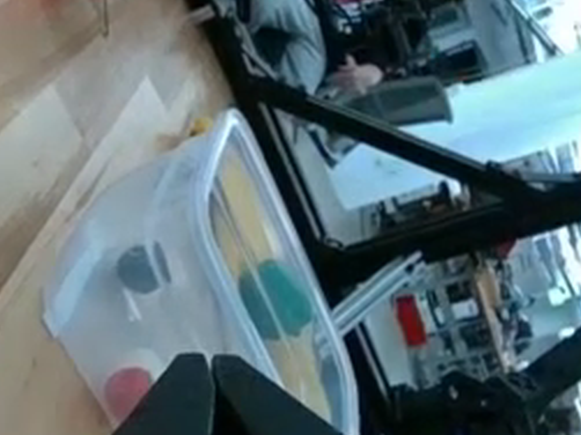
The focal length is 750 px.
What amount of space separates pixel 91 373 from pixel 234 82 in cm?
46.4

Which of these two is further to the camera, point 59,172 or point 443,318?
point 443,318

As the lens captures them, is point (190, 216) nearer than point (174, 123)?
Yes

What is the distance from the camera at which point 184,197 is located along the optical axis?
0.888 feet

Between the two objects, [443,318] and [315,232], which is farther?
[443,318]

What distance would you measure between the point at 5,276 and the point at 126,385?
0.069 metres

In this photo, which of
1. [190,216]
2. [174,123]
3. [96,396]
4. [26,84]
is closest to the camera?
[190,216]

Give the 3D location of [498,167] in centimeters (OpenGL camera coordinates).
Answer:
(19.1, 4.5, -75.9)

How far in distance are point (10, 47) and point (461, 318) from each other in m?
4.603

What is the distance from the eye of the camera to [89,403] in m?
0.309

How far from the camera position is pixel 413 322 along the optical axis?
4886mm

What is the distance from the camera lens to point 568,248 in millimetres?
4645

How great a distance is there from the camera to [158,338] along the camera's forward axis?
11.29 inches

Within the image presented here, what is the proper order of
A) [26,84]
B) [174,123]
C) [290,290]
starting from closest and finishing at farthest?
[26,84], [290,290], [174,123]

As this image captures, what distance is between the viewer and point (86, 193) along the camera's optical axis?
1.216ft

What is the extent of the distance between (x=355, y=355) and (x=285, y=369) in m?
0.470

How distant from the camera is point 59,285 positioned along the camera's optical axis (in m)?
0.308

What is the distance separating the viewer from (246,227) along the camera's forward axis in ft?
1.271

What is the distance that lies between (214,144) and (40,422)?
0.422 feet

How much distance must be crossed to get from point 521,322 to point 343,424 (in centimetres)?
436.5

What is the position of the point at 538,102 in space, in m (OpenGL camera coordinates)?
(1.042, 0.487, -3.514)

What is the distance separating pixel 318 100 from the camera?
736mm

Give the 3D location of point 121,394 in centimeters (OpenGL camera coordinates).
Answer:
(-7.2, -7.6, -31.0)
